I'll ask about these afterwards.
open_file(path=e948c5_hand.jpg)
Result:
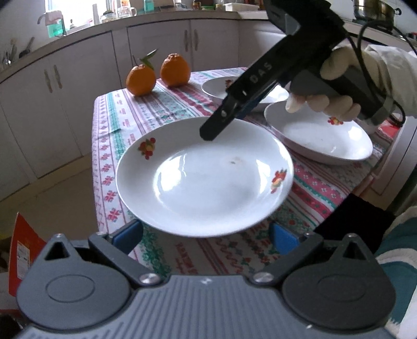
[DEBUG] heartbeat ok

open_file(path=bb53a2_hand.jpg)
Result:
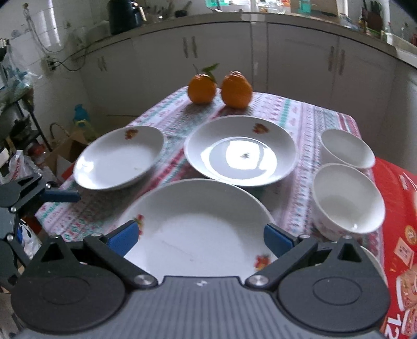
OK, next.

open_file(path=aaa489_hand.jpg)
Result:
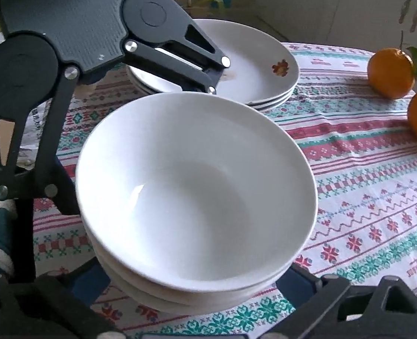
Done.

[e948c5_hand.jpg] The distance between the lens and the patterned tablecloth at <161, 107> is 15 in.
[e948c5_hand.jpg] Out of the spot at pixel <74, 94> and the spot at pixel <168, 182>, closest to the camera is the spot at pixel <168, 182>.
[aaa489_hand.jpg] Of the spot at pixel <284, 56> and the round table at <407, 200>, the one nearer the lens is the round table at <407, 200>.
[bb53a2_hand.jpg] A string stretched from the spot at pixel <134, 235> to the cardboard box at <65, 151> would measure 44 in.
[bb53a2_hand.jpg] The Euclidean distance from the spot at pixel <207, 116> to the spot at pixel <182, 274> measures 14 in.
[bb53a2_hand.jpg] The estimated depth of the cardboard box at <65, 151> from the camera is 37 in.
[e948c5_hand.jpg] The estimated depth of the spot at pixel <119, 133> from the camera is 12 in.
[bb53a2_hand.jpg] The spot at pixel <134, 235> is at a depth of 5 in.
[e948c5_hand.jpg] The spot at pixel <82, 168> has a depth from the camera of 42 in.
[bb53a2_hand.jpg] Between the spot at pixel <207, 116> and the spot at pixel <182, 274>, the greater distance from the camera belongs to the spot at pixel <207, 116>.
